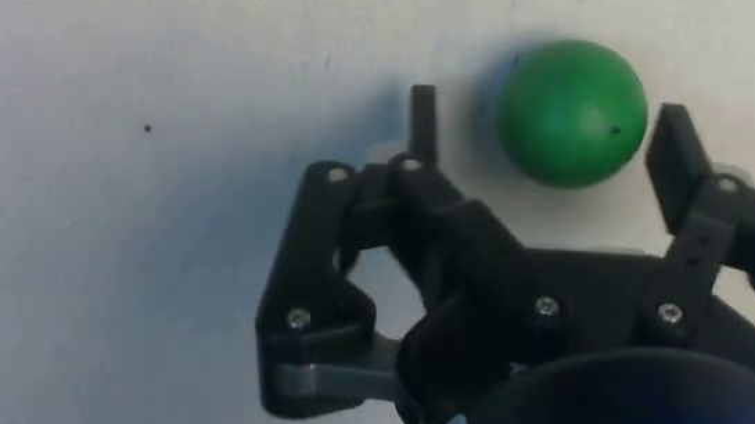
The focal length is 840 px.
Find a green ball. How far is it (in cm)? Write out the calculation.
Location: (571, 125)
Edges: (516, 166), (628, 64)
Span in the image = √((628 - 516)² + (166 - 64)²) = 151 px
Physical span ≈ 4.1 cm
Depth = focal length · physical span / span in the image = 840 · 4.1 / 151 = 22.8 cm
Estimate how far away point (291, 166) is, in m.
0.264
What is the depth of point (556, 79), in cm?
22.6
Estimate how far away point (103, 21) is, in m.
0.231
